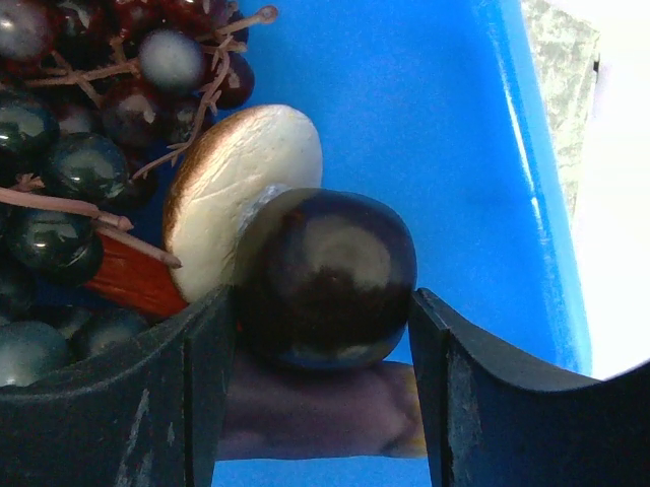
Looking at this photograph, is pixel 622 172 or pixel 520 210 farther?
pixel 622 172

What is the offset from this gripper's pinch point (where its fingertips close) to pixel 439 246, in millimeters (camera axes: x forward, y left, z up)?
(10, -42, 17)

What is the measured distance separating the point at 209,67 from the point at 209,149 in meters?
0.028

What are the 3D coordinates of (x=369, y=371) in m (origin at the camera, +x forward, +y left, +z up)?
(0.151, -0.015, -0.044)

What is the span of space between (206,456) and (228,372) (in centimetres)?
2.7

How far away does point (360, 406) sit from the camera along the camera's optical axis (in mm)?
147

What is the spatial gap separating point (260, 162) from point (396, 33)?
0.193ft

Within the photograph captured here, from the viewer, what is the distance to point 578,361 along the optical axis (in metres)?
0.145

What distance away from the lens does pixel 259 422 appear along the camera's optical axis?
0.465 feet

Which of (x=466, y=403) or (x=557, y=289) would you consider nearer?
(x=466, y=403)

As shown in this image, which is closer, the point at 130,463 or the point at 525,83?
the point at 130,463

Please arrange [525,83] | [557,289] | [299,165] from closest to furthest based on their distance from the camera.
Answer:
[525,83], [557,289], [299,165]

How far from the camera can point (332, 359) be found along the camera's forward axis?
133mm

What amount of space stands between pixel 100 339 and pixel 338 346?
0.207ft

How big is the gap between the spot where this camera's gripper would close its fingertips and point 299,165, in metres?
0.048

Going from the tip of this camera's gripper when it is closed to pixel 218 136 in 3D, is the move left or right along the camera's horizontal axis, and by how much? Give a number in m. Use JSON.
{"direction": "left", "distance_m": 0.033}

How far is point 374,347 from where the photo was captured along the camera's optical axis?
0.135m

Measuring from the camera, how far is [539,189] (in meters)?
0.124

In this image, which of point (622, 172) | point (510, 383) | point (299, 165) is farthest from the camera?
point (622, 172)

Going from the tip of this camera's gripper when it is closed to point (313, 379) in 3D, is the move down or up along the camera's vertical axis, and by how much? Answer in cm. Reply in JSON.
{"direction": "down", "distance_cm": 2.8}

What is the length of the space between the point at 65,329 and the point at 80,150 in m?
0.045

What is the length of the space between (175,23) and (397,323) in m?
0.117

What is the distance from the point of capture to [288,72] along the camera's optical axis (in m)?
0.162

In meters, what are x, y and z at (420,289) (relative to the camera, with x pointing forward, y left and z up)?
(0.136, -0.030, -0.014)

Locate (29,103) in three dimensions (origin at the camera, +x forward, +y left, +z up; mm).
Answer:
(109, 72, 34)

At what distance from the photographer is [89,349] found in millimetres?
109

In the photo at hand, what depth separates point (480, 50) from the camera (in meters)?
0.111
